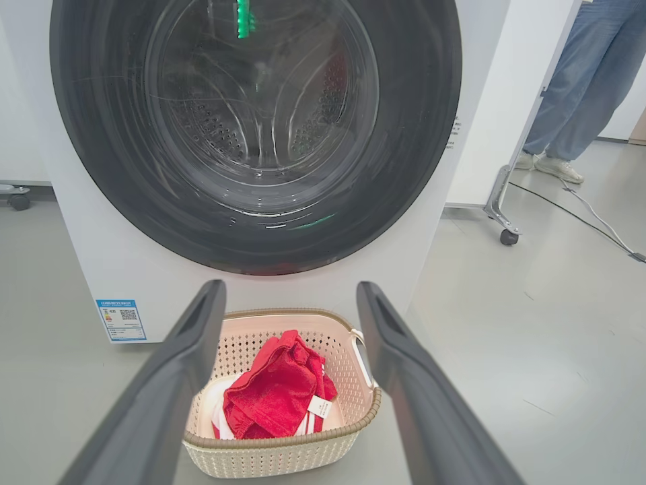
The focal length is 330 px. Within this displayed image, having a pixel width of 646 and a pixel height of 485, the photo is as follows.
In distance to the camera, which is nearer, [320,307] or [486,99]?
[320,307]

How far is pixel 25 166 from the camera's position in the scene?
0.958m

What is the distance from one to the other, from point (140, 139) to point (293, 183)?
0.215m

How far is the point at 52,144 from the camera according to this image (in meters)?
0.386

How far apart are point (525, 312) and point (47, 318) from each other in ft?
3.736

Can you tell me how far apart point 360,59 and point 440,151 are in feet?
0.498

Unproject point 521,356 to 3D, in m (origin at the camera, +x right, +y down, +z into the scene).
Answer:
(0.441, 0.255, 0.735)

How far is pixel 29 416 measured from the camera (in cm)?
46.3

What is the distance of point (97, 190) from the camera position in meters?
0.425

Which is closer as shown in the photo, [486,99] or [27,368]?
[27,368]

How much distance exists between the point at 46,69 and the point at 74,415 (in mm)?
505

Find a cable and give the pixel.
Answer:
(640, 253)

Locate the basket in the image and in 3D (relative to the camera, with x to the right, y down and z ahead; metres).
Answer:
(270, 461), at (-0.063, 0.269, 0.380)

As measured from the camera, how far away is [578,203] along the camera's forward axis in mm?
1639

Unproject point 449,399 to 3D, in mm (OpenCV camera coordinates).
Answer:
(25, 31, 63)

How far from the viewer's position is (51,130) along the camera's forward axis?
37.7 cm

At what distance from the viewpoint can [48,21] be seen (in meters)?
0.329

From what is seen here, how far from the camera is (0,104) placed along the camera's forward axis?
0.851 meters

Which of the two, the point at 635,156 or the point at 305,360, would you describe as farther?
the point at 635,156
